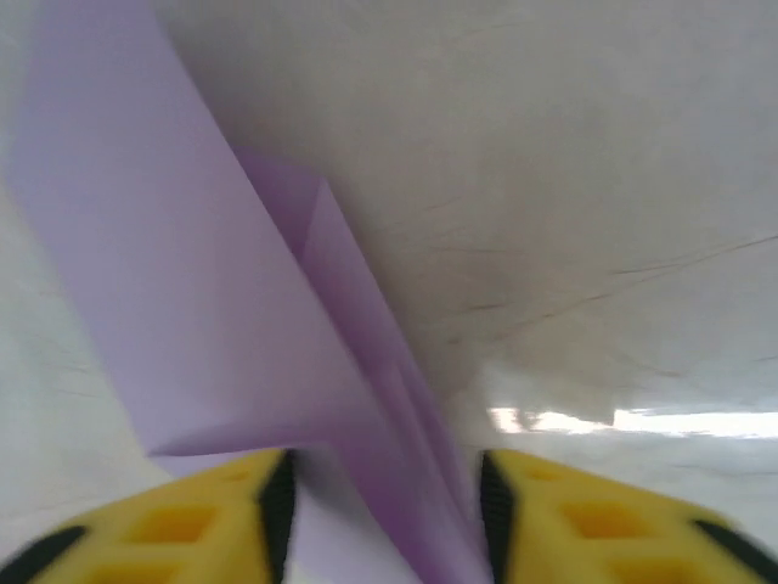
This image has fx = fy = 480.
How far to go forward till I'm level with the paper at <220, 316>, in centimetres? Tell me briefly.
About 4.8 centimeters.
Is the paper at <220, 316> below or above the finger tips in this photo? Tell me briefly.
In the photo, the paper at <220, 316> is above the finger tips.
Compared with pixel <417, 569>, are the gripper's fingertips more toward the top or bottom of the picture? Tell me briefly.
The gripper's fingertips are nearer the top of the picture than pixel <417, 569>.
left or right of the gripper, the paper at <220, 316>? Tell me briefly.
Going by the photo, left.
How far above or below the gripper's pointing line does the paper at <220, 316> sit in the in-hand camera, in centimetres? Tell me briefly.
Looks like 0.8 centimeters up.
